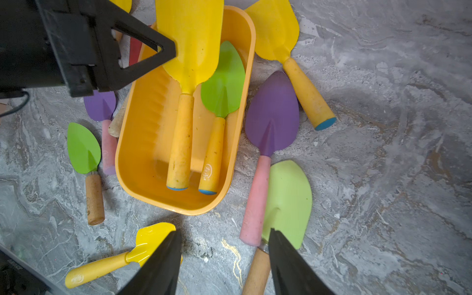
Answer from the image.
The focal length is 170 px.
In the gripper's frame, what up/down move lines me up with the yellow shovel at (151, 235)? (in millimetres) down 141
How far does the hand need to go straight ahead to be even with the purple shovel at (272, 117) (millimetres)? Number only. 167
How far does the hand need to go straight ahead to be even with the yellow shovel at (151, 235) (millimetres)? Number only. 107
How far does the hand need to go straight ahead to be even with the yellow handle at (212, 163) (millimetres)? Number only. 124
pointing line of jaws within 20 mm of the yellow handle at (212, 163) No
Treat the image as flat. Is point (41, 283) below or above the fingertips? Below
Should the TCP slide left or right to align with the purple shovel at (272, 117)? right
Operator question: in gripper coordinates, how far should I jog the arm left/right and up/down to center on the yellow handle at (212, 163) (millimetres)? left 21, then down 30
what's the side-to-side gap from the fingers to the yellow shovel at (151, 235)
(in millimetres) left 117
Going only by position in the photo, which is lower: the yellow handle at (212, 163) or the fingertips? The fingertips
